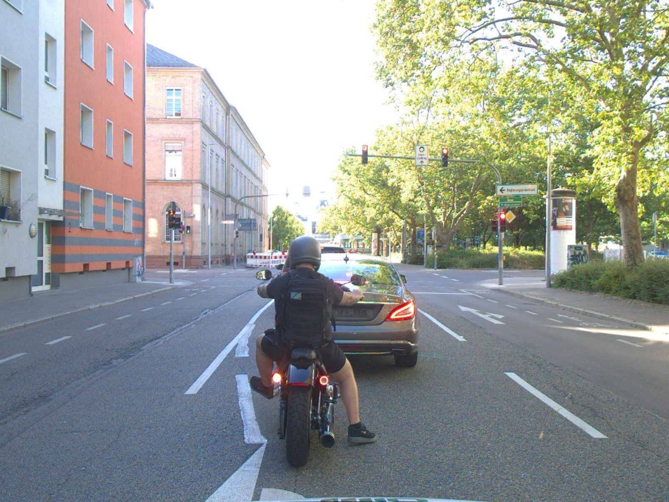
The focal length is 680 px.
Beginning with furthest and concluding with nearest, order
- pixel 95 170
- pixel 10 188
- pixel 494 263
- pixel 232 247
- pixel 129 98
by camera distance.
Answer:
pixel 232 247
pixel 494 263
pixel 129 98
pixel 95 170
pixel 10 188

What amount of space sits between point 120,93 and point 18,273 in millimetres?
11257

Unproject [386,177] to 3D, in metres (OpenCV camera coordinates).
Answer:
(5.39, -7.23, 69.59)

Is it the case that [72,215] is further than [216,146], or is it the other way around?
[216,146]

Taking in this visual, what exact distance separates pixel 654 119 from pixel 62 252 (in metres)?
19.6

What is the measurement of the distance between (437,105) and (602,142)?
19.3 ft

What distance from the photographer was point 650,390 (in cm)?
766

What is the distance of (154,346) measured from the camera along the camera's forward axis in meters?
11.0

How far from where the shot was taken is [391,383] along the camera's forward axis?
773 cm

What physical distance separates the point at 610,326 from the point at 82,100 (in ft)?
59.9

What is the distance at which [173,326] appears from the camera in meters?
14.0

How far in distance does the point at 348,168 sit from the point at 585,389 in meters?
69.3

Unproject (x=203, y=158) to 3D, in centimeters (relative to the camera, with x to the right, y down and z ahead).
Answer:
(-978, -657, 5046)

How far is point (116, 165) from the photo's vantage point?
2718 centimetres

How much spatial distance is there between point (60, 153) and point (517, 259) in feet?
126

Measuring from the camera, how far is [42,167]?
20.2 meters

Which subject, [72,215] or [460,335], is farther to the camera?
[72,215]

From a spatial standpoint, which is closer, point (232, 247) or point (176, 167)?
point (176, 167)

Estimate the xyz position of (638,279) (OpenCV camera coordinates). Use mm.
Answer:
(8604, 777, 19044)

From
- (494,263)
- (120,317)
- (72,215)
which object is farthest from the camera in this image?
(494,263)

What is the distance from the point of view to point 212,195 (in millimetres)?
53059

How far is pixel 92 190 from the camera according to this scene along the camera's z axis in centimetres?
2435

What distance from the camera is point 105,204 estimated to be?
2586 cm
